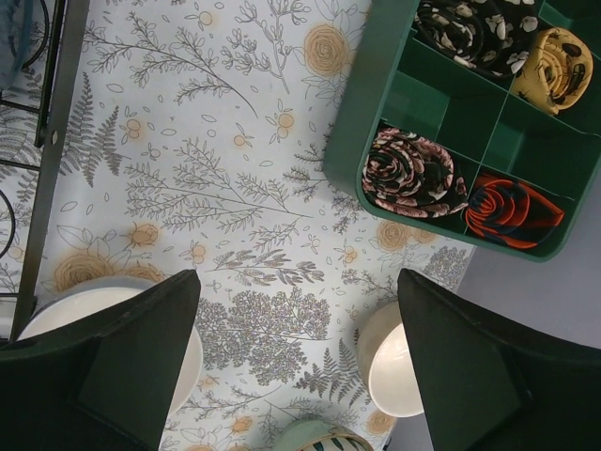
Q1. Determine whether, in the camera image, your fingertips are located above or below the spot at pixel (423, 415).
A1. In the camera image, the fingertips are above the spot at pixel (423, 415).

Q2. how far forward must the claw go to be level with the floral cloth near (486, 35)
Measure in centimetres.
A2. About 22.7cm, forward only.

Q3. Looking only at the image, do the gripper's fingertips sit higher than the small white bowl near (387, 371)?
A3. Yes.

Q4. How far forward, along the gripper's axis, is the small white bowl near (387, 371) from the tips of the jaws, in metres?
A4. Around 0.056m to go.

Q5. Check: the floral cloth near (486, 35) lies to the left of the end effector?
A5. no

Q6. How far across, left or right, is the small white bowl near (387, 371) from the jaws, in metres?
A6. Maybe 0.094m right.

